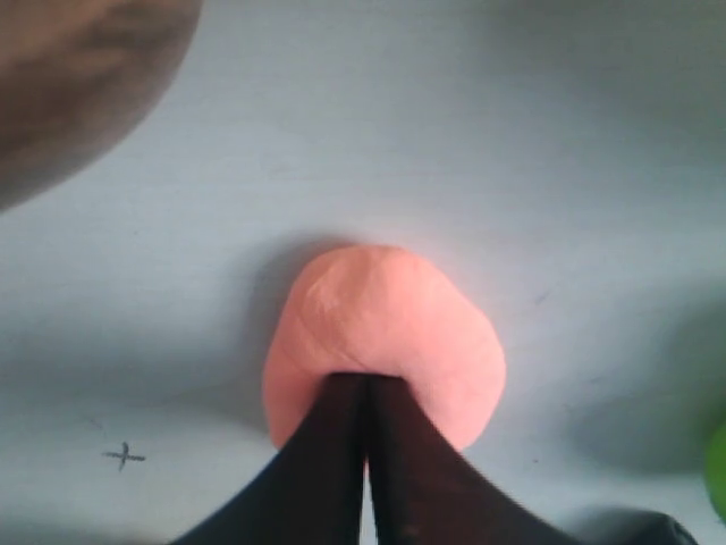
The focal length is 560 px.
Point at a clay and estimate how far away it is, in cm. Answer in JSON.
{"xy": [369, 309], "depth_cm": 10.9}
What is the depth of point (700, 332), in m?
0.123
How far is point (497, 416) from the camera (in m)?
0.134
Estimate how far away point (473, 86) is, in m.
0.105
